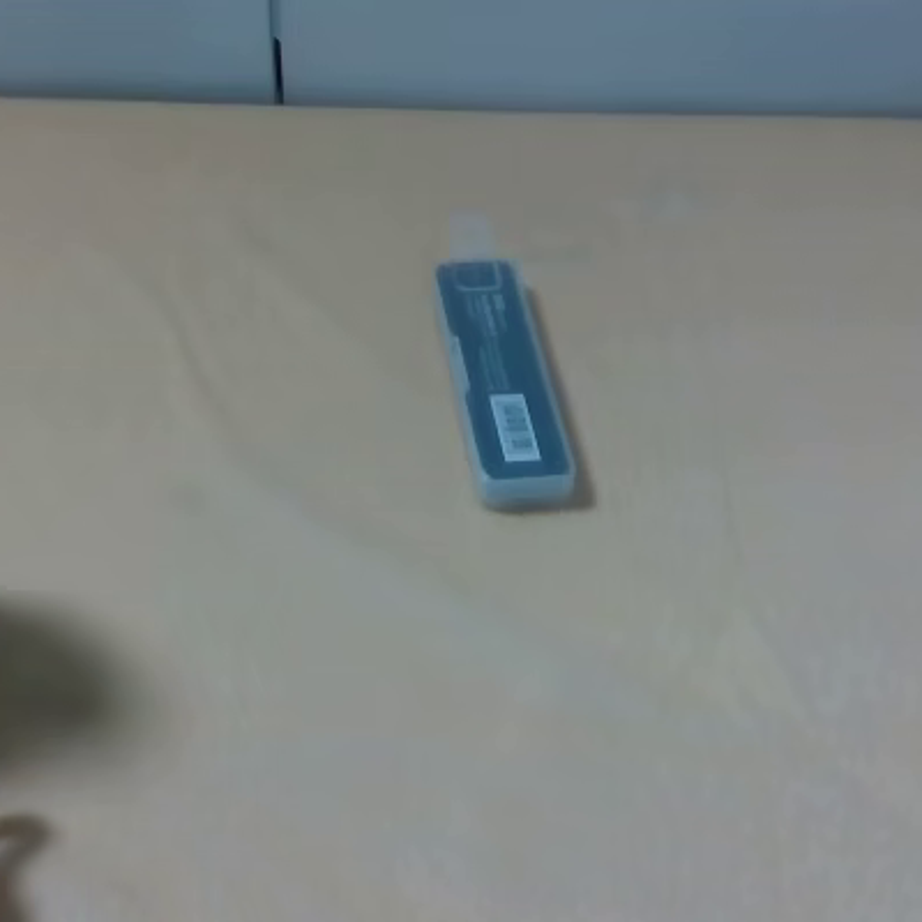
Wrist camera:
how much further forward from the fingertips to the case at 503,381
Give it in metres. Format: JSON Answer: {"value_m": 0.405}
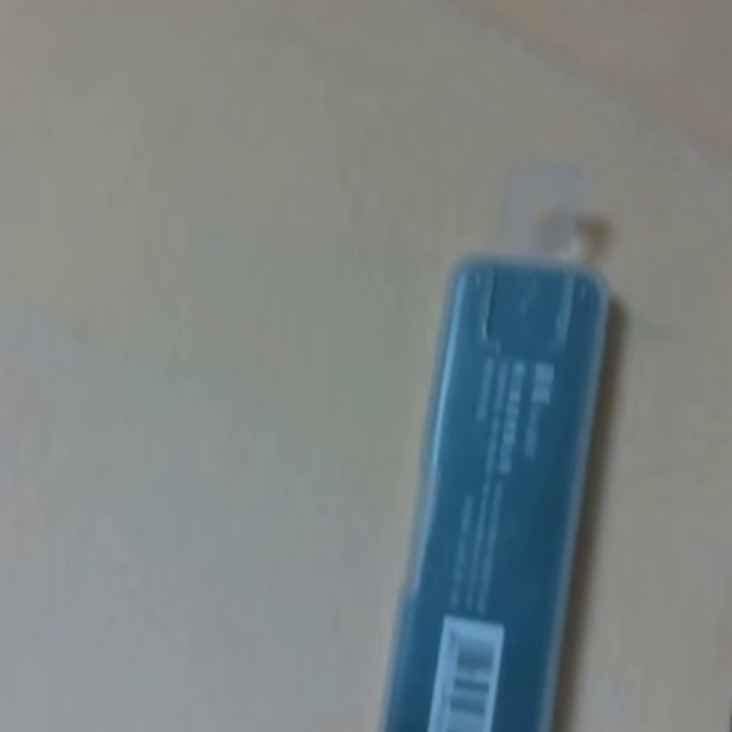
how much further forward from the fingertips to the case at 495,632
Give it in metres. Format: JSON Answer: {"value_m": 0.077}
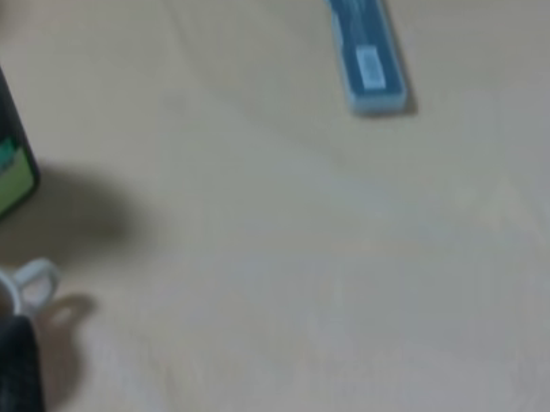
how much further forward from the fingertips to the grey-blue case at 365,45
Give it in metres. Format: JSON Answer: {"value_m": 0.400}
